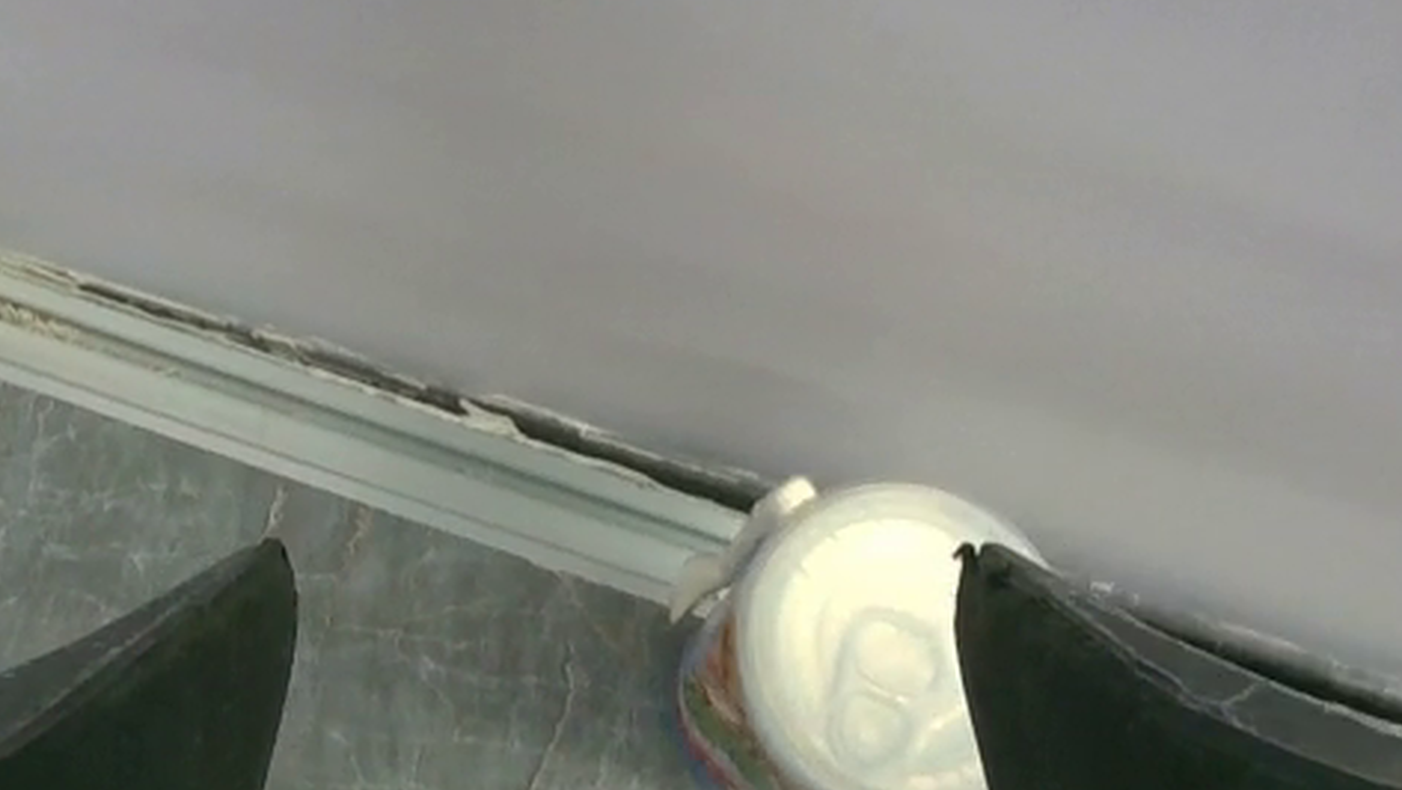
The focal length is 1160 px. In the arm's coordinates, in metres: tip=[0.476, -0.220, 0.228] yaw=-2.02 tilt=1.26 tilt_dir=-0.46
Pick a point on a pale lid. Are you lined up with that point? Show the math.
Pale lid: pixel (851, 657)
Spot straight below the gripper: (586, 771)
Offset right in the picture: about 0.047 m
Offset up in the picture: about 0.006 m
Picture right, in the arm's axes = (cos(yaw), sin(yaw)) = (cos(-2.02), sin(-2.02)) = (-0.434, -0.901)
Picture up, in the arm's axes = (-sin(yaw), cos(yaw)) = (0.901, -0.434)
Move = offset right * picture right + offset up * picture up = 0.047 * (-0.434, -0.901) + 0.006 * (0.901, -0.434) = (-0.015, -0.045) m
Goal = tip + move = (0.476, -0.220) + (-0.015, -0.045) = (0.461, -0.265) m
Distance to move = sqrt((-0.015)^2 + (-0.045)^2) = 0.047 m
Lined up (within 0.02 m)? 0.047 >= 0.02, so no
